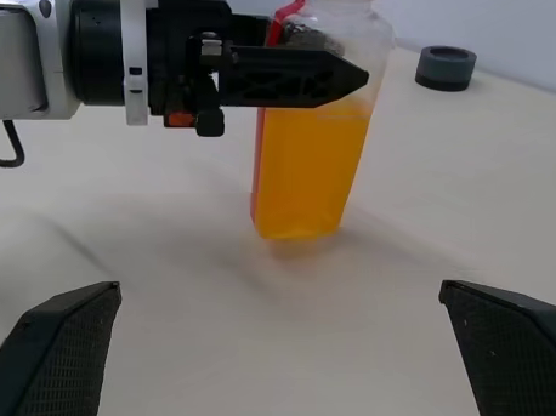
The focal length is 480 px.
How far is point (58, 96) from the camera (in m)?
0.215
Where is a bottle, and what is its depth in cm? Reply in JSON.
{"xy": [327, 136], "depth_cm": 26.3}
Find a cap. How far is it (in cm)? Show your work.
Location: (446, 69)
Endpoints: (419, 63), (471, 73)
Span in the image = √((471 − 419)² + (73 − 63)²) = 53 px
Physical span ≈ 5.8 cm
Distance = focal length × physical span / span in the image = 480 × 5.8 / 53 = 52.5 cm
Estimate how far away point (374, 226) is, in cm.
33.4
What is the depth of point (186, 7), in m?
0.206
